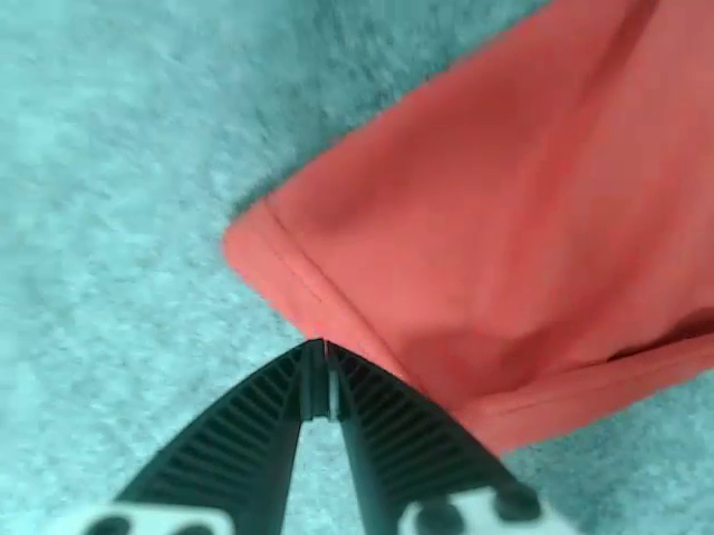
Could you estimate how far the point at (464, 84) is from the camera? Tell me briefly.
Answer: The depth of the point at (464, 84) is 151 millimetres.
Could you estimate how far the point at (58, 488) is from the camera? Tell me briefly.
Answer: The depth of the point at (58, 488) is 204 millimetres.
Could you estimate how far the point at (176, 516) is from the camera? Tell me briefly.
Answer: The depth of the point at (176, 516) is 73 millimetres.
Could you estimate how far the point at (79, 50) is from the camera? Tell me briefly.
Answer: The depth of the point at (79, 50) is 152 millimetres.
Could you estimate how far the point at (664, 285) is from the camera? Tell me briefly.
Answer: The depth of the point at (664, 285) is 167 millimetres.
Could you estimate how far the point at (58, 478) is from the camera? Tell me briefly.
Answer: The depth of the point at (58, 478) is 202 millimetres.
